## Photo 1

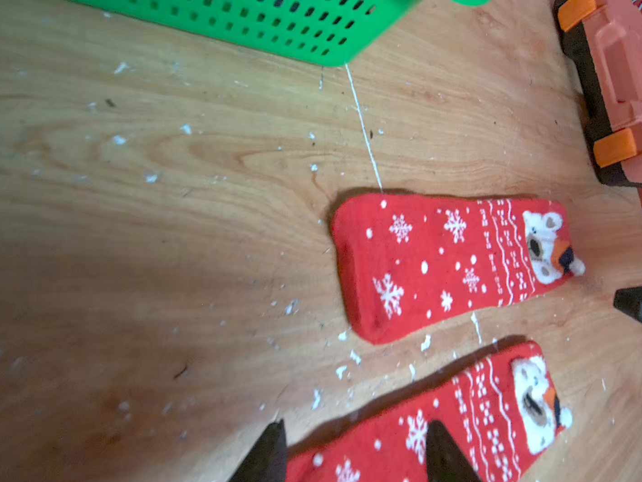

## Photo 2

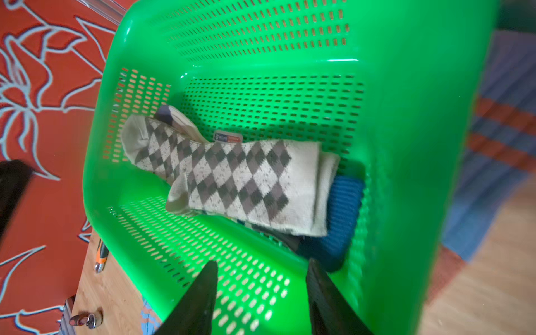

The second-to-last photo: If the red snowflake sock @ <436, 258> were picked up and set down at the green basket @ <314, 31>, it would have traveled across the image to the left.
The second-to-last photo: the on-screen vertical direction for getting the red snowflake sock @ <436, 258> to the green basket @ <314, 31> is up
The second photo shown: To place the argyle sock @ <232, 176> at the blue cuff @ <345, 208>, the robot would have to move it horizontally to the right in the image.
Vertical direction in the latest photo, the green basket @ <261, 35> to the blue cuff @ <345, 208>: down.
